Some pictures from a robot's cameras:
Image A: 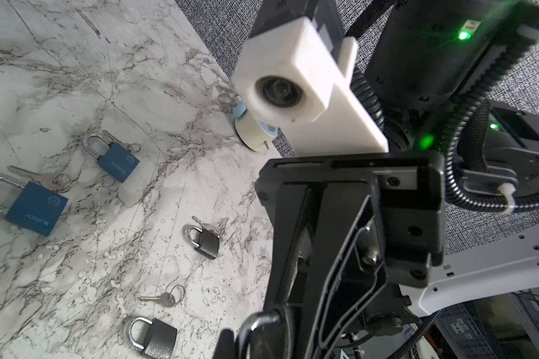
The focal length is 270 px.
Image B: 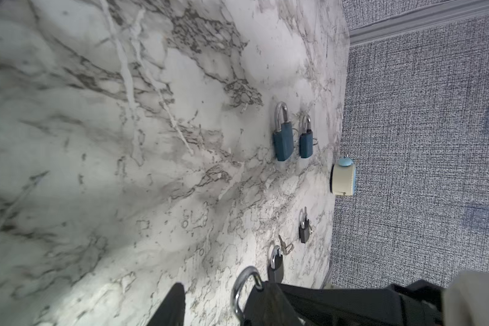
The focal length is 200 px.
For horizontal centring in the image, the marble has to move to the right.
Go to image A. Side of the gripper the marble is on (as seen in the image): left
